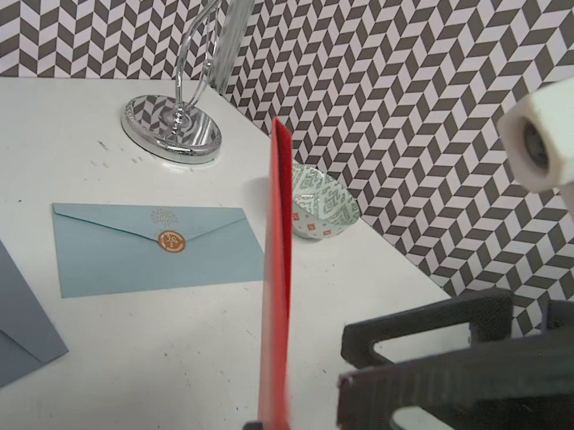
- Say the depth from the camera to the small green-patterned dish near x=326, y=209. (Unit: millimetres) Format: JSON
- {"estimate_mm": 507}
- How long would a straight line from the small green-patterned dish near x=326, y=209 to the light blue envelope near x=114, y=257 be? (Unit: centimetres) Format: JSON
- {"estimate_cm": 27.1}
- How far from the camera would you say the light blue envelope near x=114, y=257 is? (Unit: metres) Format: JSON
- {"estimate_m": 0.376}
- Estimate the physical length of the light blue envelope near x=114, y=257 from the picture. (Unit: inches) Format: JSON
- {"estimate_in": 8.6}
